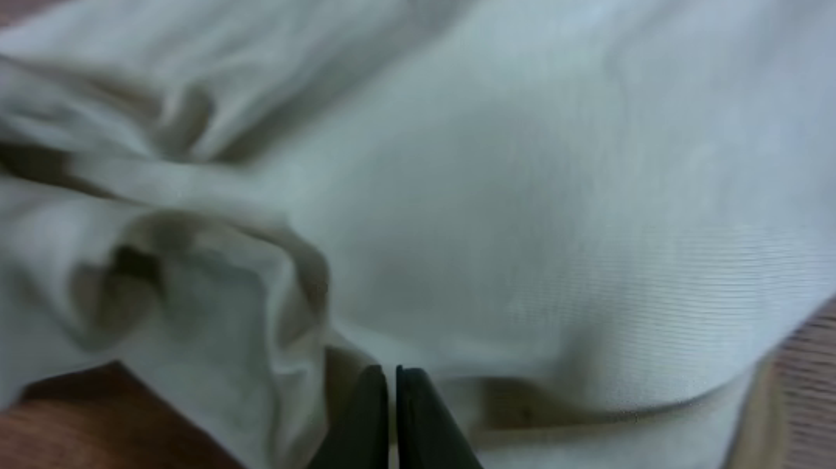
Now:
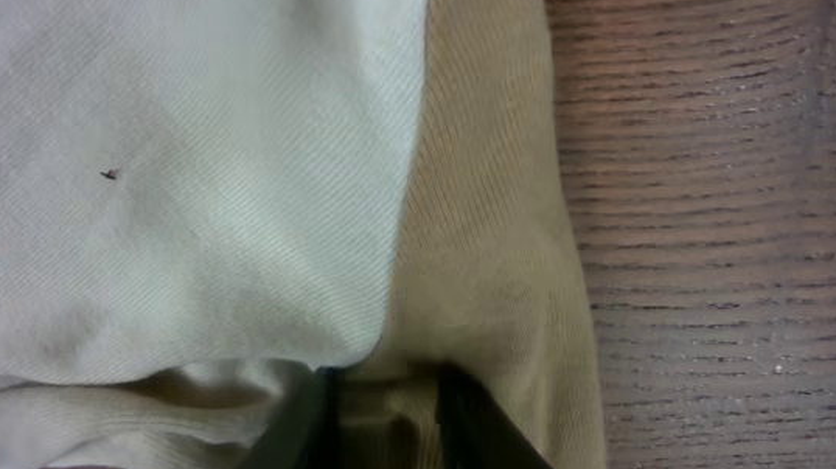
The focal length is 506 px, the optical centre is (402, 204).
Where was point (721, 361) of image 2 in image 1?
out of view
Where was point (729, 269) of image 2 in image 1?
out of view
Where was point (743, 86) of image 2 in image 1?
out of view
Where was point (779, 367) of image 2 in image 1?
out of view
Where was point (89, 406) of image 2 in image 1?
out of view
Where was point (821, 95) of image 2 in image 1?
out of view
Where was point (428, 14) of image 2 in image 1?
out of view
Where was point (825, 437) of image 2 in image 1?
out of view
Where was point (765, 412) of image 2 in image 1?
out of view
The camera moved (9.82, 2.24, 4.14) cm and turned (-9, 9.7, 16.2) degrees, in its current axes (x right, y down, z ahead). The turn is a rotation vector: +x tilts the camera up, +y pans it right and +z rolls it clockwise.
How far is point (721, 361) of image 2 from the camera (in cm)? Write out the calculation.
In image 1: out of view, so can't triangulate
Estimated depth ≈ 9.4 cm
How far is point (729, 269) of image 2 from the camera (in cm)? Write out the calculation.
In image 1: out of view, so can't triangulate
Estimated depth ≈ 8.9 cm
